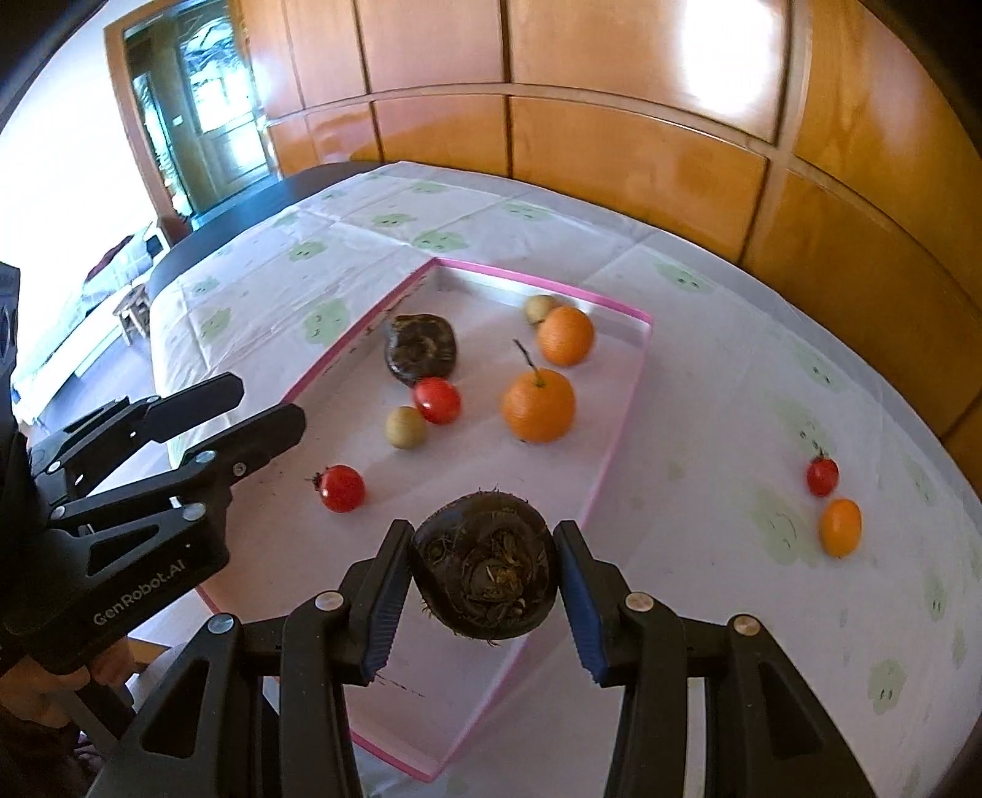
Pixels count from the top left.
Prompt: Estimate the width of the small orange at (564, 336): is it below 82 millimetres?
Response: yes

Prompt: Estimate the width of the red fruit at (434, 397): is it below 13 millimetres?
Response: no

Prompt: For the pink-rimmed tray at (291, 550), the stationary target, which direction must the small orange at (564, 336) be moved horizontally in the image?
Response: left

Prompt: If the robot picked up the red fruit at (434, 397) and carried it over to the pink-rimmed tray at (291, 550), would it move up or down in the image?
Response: down

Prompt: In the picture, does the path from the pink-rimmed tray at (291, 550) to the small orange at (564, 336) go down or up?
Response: up

